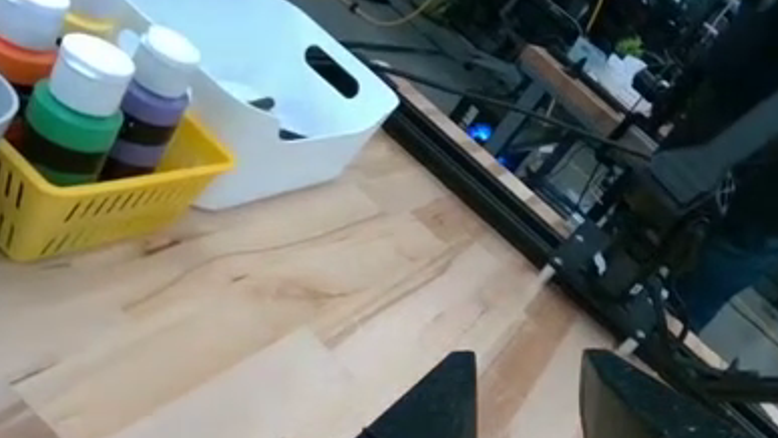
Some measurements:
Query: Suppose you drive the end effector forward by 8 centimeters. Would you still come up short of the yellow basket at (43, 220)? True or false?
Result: True.
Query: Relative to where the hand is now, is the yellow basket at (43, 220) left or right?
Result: Left.
